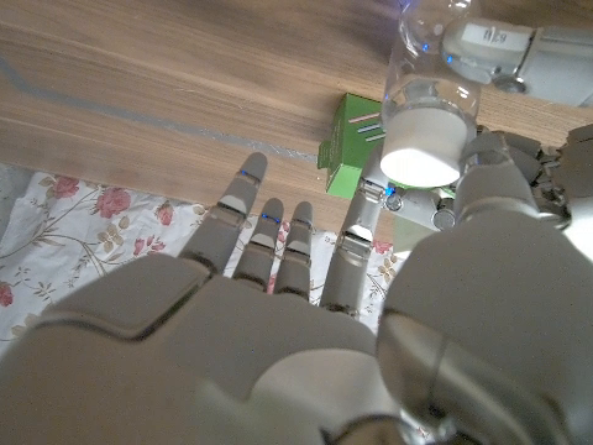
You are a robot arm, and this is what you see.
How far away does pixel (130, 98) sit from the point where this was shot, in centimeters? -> 32.9
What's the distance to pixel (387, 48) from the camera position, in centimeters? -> 22.1
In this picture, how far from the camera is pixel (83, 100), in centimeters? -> 34.7
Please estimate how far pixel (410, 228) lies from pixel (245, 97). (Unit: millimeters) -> 209
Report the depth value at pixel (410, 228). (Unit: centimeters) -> 25.5
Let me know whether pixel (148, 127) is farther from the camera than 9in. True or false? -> True
